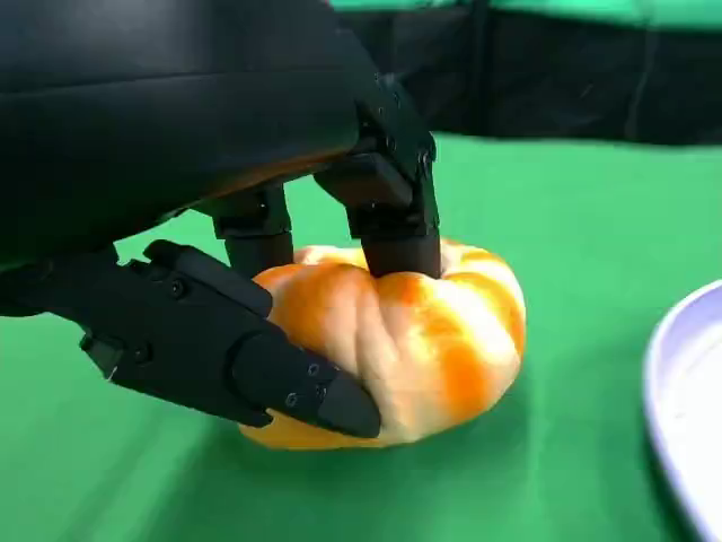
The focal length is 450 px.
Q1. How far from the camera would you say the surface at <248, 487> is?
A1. 14.9 cm.

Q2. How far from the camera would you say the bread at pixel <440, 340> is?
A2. 13.0 cm.

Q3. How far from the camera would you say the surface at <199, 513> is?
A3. 14.2 cm.

